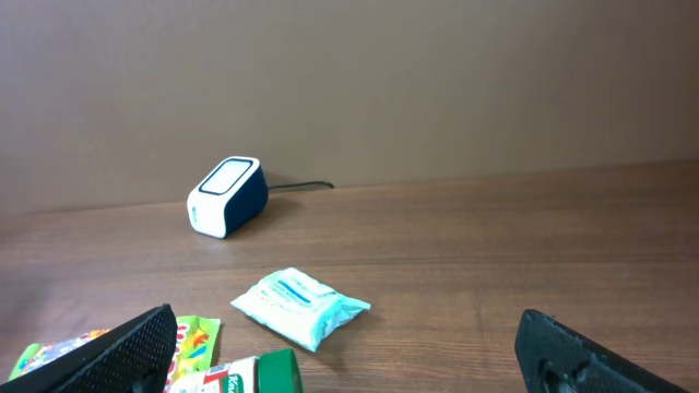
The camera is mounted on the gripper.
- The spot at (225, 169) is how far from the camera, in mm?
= 579
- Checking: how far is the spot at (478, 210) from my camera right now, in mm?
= 503
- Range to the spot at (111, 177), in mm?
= 701
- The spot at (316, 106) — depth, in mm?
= 581
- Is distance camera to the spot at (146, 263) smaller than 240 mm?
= no
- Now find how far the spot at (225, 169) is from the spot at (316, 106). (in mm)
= 181
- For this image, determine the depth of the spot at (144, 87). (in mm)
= 604
